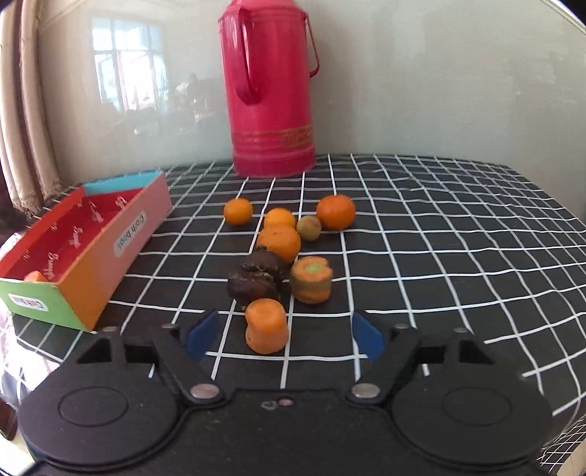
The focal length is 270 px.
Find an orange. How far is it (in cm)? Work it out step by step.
Location: (336, 210)
Edges: (316, 212), (355, 212)
Span in the image = 355 - 316 = 39 px
Real span: about 4.0 cm
Distance from the camera = focal length * real span / span in the image = 270 * 4.0 / 39 = 27.7 cm
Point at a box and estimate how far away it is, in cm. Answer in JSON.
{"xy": [82, 225], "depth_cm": 34.5}
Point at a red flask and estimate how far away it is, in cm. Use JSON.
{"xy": [267, 73], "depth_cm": 33.4}
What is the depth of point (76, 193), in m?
0.328
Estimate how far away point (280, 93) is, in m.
0.358
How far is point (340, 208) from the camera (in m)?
0.269
